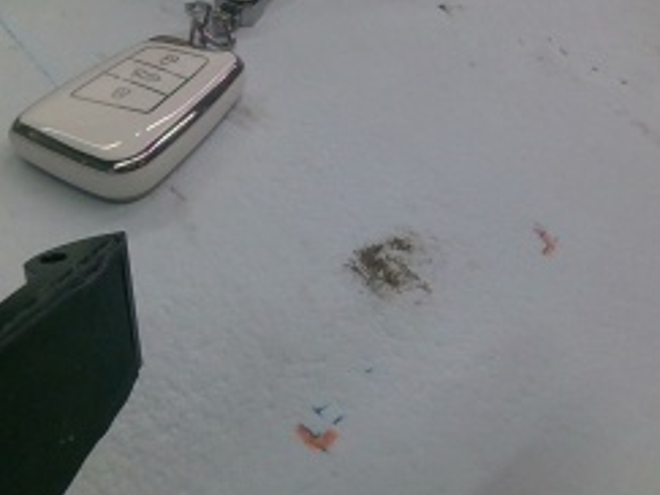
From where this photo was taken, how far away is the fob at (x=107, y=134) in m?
0.160
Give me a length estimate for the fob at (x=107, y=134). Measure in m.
0.067
